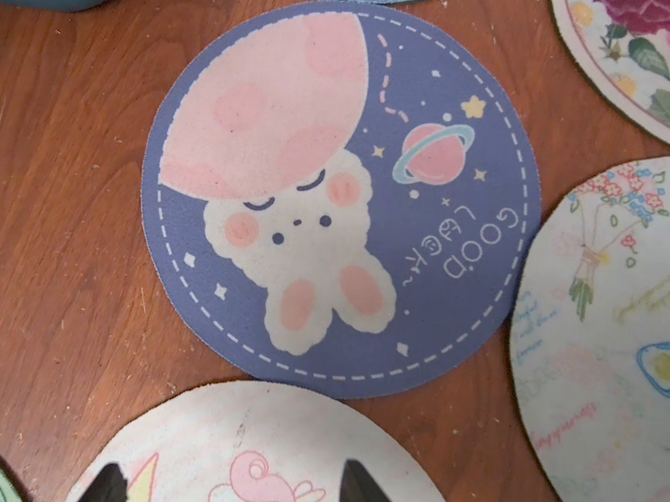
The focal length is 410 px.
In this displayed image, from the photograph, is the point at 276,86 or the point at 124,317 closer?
the point at 124,317

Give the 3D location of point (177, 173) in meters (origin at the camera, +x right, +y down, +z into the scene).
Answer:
(-0.073, -0.033, 0.178)

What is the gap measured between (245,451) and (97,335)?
78 millimetres

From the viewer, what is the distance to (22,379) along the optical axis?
0.149 m

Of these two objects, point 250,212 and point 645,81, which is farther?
point 645,81

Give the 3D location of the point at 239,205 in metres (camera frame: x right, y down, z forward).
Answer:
(-0.044, -0.020, 0.182)

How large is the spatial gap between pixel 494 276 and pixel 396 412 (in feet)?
0.229

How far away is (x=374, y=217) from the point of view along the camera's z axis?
19.4cm

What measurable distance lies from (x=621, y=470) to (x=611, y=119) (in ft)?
0.471

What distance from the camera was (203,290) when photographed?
0.171 metres

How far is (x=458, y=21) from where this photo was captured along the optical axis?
22.3 centimetres

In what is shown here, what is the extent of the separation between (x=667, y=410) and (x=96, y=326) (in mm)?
239

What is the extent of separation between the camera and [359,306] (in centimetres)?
18.5

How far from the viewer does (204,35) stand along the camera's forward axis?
19.6 centimetres

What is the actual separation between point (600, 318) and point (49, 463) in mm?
238

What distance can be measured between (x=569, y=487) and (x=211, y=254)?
6.62 inches

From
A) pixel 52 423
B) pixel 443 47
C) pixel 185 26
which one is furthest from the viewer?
pixel 443 47

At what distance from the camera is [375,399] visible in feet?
0.593

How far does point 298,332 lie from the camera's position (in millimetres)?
177

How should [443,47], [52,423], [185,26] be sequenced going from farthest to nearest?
[443,47], [185,26], [52,423]

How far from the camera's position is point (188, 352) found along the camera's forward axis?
16.7 centimetres

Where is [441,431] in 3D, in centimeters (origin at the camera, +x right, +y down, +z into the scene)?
(4.1, 6.9, 18.4)

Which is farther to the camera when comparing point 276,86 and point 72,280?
point 276,86
